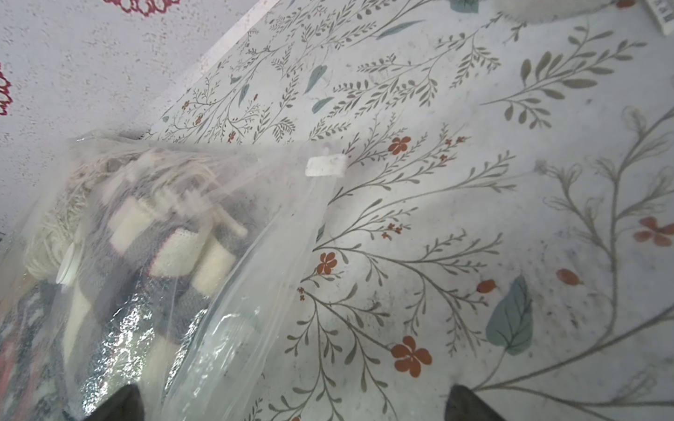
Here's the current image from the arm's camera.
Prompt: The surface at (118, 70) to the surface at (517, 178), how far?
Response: 23.1 inches

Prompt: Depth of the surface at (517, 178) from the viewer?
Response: 7.0 inches

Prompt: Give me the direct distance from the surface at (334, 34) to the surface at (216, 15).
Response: 10.1 inches

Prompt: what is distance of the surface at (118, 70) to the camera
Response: 19.2 inches

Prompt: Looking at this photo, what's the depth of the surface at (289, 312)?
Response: 8.3 inches

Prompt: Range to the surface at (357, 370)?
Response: 6.8 inches

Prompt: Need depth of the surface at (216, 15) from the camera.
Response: 18.5 inches

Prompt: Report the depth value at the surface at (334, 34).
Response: 12.9 inches

